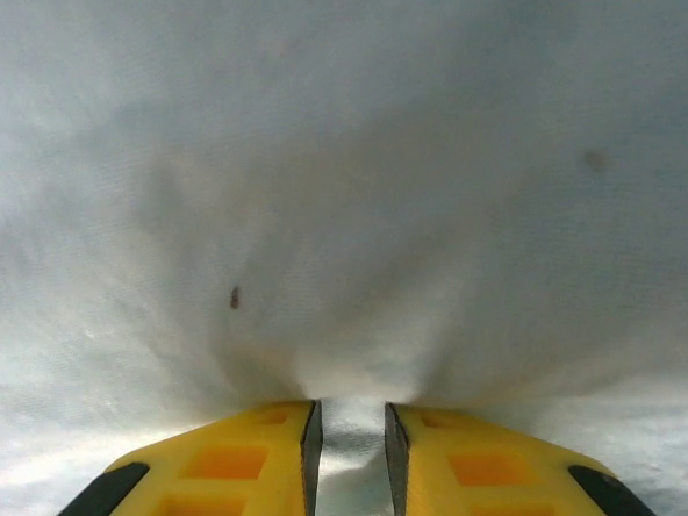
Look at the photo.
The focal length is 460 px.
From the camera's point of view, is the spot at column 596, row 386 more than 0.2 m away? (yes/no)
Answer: No.
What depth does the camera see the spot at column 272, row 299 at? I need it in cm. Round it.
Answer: 8
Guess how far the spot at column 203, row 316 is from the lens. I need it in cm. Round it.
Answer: 8
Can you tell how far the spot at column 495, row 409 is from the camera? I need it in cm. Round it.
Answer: 8
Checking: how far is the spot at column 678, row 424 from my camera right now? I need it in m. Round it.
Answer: 0.08
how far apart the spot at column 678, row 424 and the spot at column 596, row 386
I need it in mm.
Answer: 18
